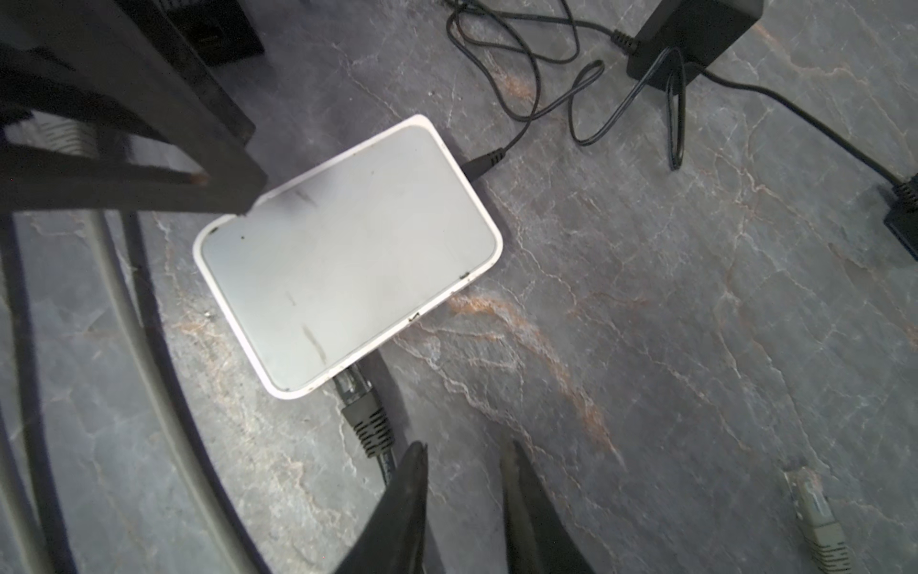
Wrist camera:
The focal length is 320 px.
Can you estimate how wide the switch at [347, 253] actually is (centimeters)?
It measures about 7.0 cm.

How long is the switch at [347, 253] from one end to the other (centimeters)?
10.3 cm, roughly.

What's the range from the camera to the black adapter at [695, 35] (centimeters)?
It's roughly 15.7 cm from the lens.

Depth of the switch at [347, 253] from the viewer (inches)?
Somewhere near 4.9 in.

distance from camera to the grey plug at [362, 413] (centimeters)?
The grey plug at [362, 413] sits about 12.9 cm away.

